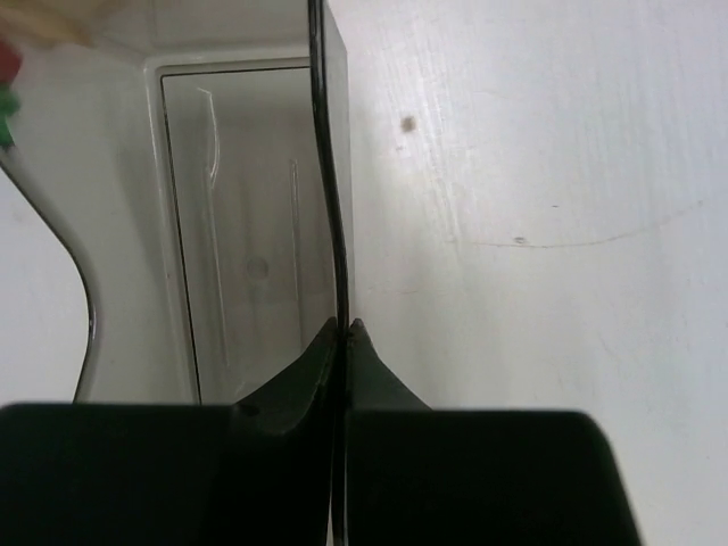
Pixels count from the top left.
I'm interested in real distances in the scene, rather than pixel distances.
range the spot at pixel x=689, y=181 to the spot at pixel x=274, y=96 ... 19.2 cm
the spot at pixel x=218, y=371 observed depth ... 21.3 cm
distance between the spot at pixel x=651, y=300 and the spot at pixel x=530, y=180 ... 8.5 cm
